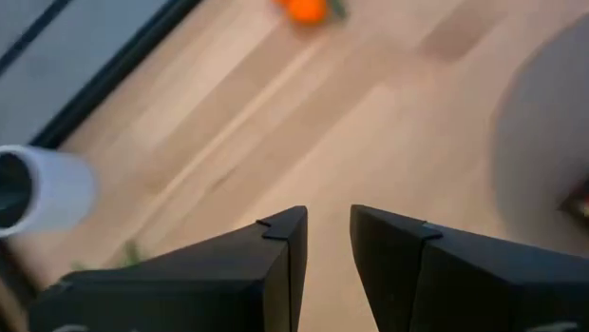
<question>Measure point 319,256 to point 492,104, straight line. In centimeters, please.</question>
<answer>25.9</answer>
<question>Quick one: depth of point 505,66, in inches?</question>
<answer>13.7</answer>
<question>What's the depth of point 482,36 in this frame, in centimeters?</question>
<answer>35.5</answer>
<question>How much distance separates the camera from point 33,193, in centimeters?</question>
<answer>31.7</answer>
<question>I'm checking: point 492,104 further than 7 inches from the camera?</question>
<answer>yep</answer>
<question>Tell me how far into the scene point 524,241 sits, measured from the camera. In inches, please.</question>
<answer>12.4</answer>
